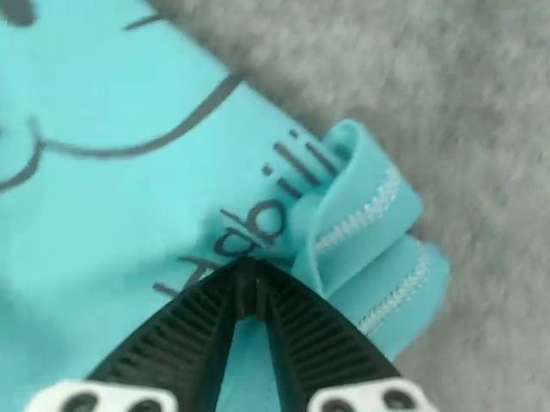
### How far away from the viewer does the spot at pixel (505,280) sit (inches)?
About 5.9 inches

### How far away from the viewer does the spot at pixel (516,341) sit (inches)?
About 6.1 inches

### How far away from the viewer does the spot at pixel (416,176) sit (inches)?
About 5.2 inches

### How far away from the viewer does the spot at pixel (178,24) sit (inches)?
About 4.4 inches

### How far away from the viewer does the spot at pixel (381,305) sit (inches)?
About 4.9 inches

